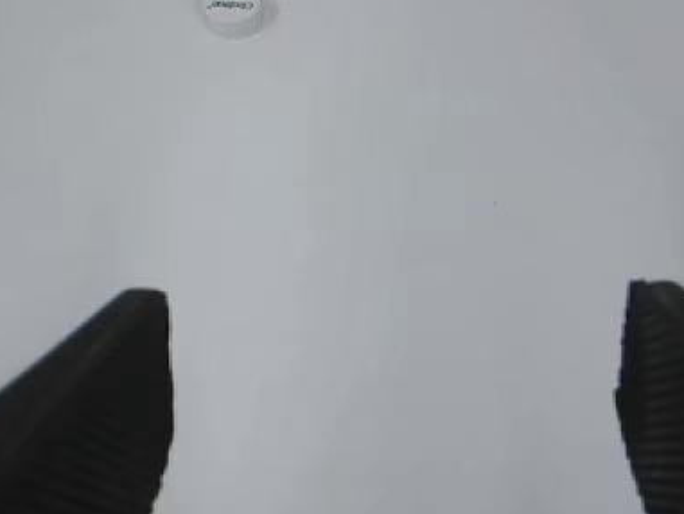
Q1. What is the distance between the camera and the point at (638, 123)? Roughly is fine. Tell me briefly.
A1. 0.44 metres from the camera.

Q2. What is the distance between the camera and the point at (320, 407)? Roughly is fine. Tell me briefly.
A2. 0.36 metres from the camera.

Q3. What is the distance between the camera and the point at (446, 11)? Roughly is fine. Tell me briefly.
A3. 0.47 metres from the camera.

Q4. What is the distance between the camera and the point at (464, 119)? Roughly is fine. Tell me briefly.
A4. 0.43 metres from the camera.

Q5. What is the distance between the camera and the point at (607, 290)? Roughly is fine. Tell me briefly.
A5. 0.39 metres from the camera.

